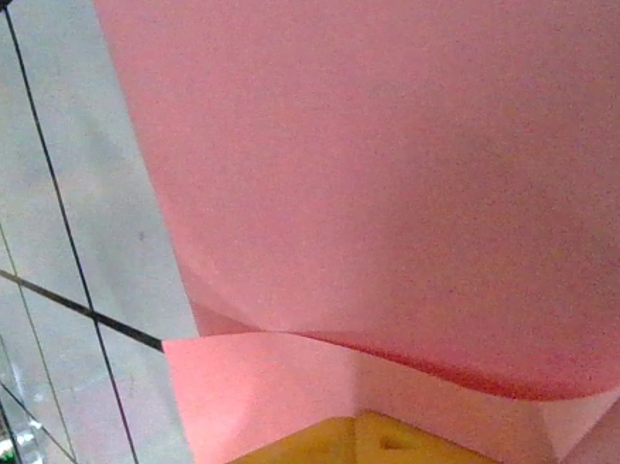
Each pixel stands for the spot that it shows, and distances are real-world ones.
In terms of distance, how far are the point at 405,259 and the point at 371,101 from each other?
0.069 ft

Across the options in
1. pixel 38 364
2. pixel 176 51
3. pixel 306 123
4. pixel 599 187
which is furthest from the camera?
pixel 38 364

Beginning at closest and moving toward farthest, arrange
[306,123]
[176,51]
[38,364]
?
[306,123] < [176,51] < [38,364]

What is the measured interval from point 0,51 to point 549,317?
0.19 meters

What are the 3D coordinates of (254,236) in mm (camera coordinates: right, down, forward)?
(-10, 1, 100)

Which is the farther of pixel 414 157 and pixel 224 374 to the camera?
pixel 224 374

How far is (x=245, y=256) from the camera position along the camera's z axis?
4.08 inches

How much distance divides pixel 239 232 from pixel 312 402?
3.3 centimetres

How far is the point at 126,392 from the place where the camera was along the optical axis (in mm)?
189

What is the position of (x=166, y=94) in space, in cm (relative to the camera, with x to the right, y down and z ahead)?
(-2.8, -2.7, 11.1)

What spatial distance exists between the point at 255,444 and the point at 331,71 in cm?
7.7

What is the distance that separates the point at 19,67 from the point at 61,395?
0.525 feet

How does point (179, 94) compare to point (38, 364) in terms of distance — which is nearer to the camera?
point (179, 94)

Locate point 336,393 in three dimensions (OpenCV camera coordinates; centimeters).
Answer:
(0.4, 2.7, 9.2)

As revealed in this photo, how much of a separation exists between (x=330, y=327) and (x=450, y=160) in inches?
1.46

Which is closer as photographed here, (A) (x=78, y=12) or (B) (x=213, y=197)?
(B) (x=213, y=197)

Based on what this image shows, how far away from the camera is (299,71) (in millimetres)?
81

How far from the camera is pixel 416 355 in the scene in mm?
77

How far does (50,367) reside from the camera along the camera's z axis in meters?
0.27

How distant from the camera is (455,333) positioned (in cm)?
7.1

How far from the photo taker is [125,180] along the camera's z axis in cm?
13.9

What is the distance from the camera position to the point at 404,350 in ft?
0.26

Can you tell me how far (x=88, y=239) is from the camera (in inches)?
6.79
